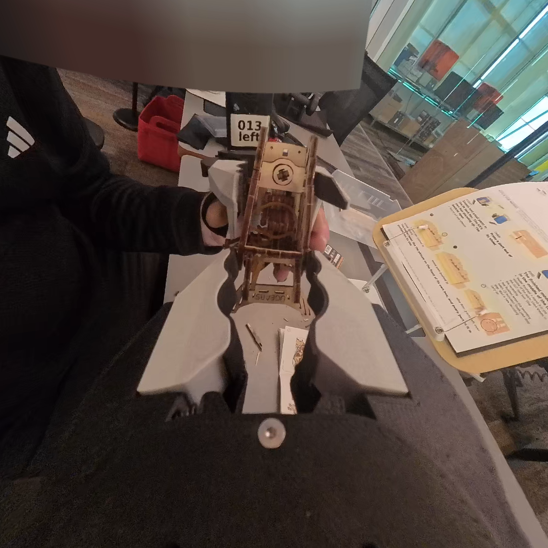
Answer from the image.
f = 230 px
Guess how far pixel 484,308 is from the lens.
=> 399 millimetres.
Pixel 271,267 — depth?
=> 513 millimetres.
Find the distance between pixel 522,107 and the camera.
=> 3742 millimetres.
What's the distance from my viewpoint to pixel 192,155?
=> 668 millimetres.
